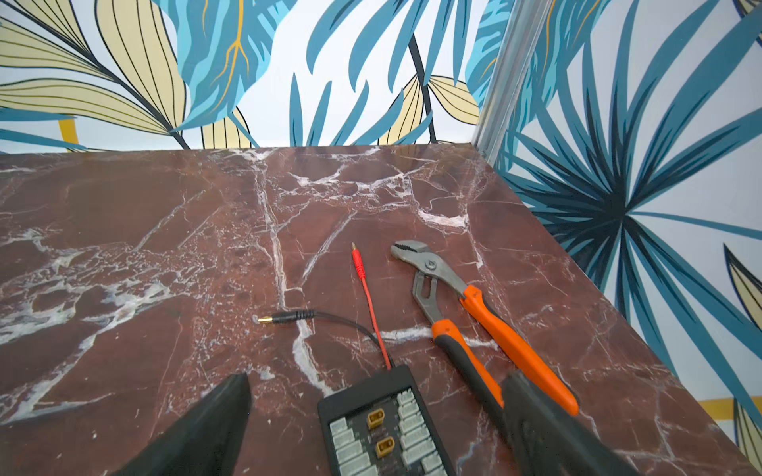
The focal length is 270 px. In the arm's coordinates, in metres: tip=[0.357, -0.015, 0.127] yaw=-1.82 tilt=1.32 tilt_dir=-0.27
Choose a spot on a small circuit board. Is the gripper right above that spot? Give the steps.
Small circuit board: at (379, 432)
Spot straight below the gripper: (364, 458)
Offset right in the image ≈ 0.009 m
Offset up in the image ≈ 0.013 m
Image right, in the arm's axes = (cos(yaw), sin(yaw)) = (cos(-1.82), sin(-1.82)) = (-0.247, -0.969)
Image up, in the arm's axes = (-sin(yaw), cos(yaw)) = (0.969, -0.247)
Move = offset right * image right + offset up * image up = 0.009 * (-0.247, -0.969) + 0.013 * (0.969, -0.247) = (0.010, -0.012) m
New position = tip + move = (0.357, -0.015) + (0.010, -0.012) = (0.367, -0.027) m
Length of the move = sqrt(0.010^2 + (-0.012)^2) = 0.016 m
Lined up (within 0.02 m)? 0.016 < 0.02, so yes
